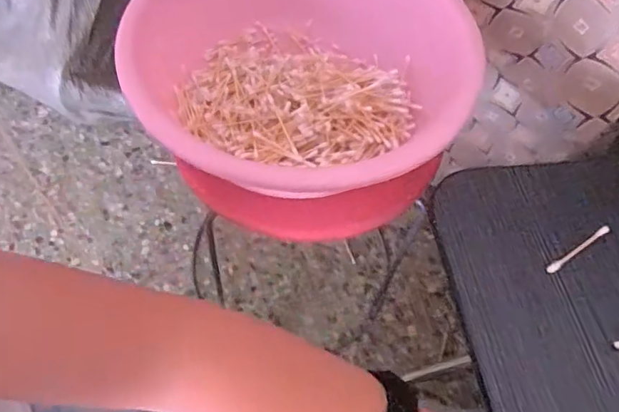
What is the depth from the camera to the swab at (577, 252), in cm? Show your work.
Edge pixels: (546, 273), (610, 227)
Real size across the view ≈ 6.2 cm
Size in the image = √((610 − 546)² + (273 − 227)²) = 79 px
Focal length ≈ 490 px
Depth = focal length × real size / size in the image = 490 × 6.2 / 79 = 38.5 cm
